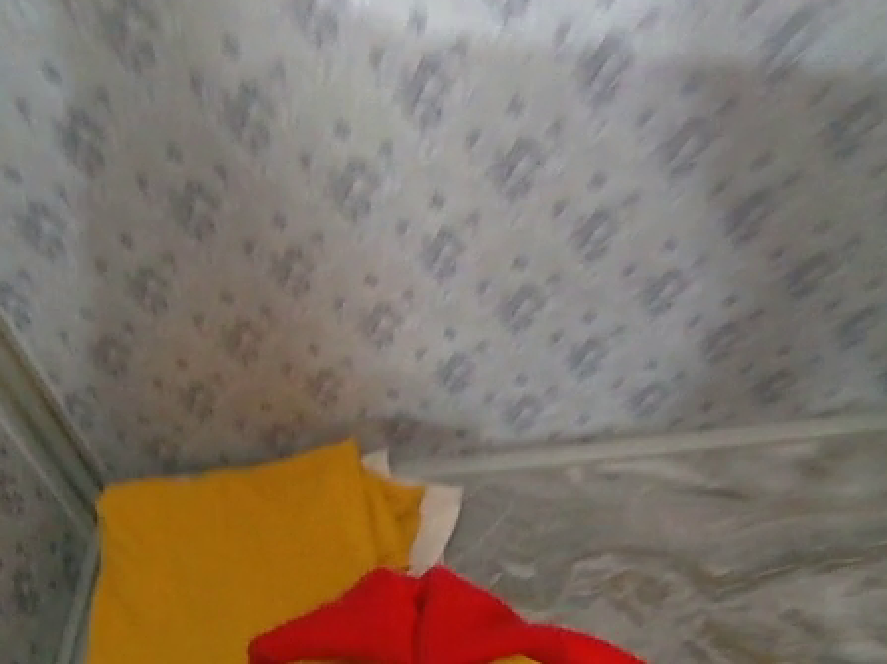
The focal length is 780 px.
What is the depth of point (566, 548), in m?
0.665
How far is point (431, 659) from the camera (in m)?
0.080
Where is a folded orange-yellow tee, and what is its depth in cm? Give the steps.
Position in the image: (225, 571)
Edge pixels: (91, 605), (446, 540)
Span in pixels = sqrt((446 - 91)**2 + (605 - 540)**2) = 361 px
Physical span ~ 29.3 cm
Depth = focal length * physical span / span in pixels = 780 * 29.3 / 361 = 63.3 cm
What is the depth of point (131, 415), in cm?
71.3
